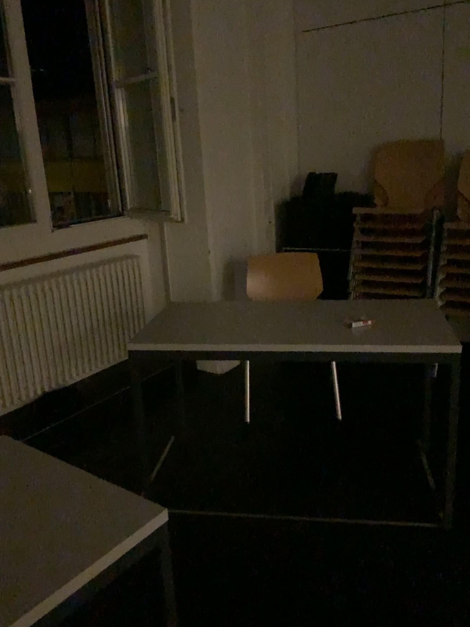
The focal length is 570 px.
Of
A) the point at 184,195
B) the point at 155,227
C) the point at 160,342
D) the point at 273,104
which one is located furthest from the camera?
the point at 273,104

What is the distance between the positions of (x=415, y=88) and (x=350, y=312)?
6.51 ft

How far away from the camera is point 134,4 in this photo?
3.11m

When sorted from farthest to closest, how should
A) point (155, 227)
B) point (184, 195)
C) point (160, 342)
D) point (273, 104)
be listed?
point (273, 104) > point (155, 227) > point (184, 195) > point (160, 342)

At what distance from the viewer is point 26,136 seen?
116 inches

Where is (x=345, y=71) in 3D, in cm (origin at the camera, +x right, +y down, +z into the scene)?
(74, -162, 377)

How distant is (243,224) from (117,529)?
2.88 m

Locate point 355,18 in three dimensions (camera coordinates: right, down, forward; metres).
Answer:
(0.79, -1.91, 3.65)

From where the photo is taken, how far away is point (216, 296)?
3.71m

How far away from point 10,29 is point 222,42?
1.22 m

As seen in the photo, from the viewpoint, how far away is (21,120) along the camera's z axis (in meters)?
2.92

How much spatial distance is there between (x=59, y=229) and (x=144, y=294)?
709mm

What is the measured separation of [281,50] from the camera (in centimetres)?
386

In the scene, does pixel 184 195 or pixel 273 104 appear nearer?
pixel 184 195

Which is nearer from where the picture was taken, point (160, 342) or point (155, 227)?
point (160, 342)

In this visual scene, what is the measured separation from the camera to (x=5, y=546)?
3.51 ft

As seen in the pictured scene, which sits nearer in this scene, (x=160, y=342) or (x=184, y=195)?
(x=160, y=342)

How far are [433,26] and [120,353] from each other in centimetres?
276

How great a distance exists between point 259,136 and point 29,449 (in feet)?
9.80

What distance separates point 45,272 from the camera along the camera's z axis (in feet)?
9.77

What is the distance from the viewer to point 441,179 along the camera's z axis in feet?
11.8

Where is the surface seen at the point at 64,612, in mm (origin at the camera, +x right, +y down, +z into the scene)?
(-294, 515, 989)

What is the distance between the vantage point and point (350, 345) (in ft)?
6.55
